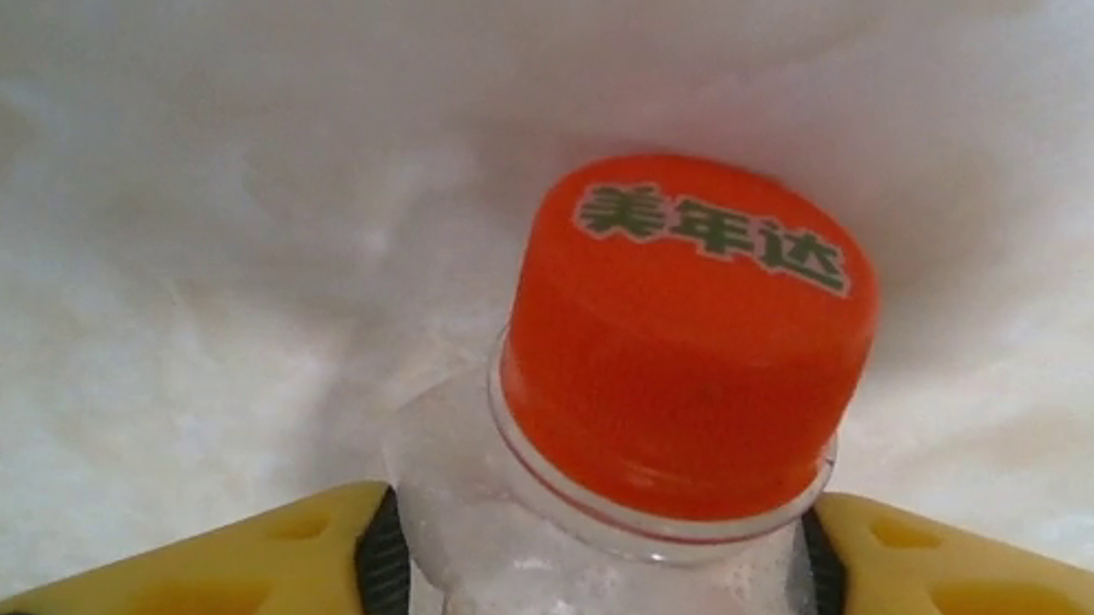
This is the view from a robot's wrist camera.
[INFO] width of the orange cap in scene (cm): 2.9
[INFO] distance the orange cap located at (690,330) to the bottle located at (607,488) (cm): 1.7
